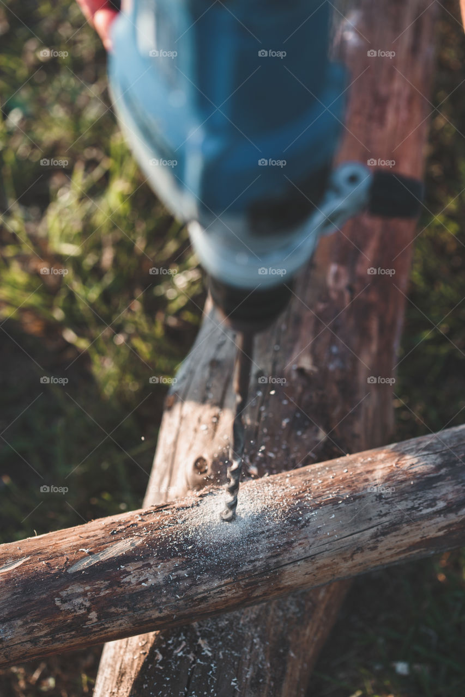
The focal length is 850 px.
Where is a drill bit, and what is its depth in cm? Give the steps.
Position in the image: (238, 423)
Edge pixels: (230, 521), (246, 331)
Span in pixels = sqrt((246 - 230)**2 + (521 - 331)**2) = 191 px
Physical span ~ 9.0 cm
Depth = focal length * physical span / span in pixels = 850 * 9.0 / 191 = 40.1 cm
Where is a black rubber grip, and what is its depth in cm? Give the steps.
Position in the image: (395, 195)
Edge pixels: (370, 190), (422, 201)
Span in pixels = sqrt((422 - 370)**2 + (201 - 190)**2) = 53 px
Physical span ~ 2.8 cm
Depth = focal length * physical span / span in pixels = 850 * 2.8 / 53 = 44.9 cm
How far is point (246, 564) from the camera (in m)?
0.371
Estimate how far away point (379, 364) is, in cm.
49.2
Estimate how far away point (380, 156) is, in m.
0.542
